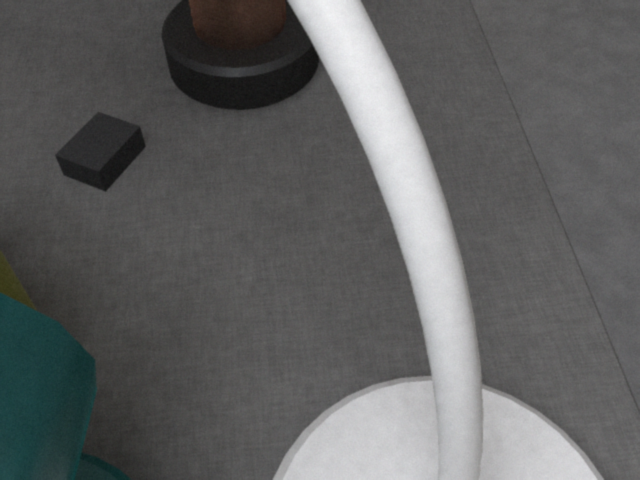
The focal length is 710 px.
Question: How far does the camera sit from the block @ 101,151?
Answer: ~42.9 centimetres

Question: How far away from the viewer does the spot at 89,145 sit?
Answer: ~43.2 centimetres

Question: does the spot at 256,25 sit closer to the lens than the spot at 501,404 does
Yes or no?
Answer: no

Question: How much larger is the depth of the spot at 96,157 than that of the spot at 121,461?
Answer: ~9.7 centimetres

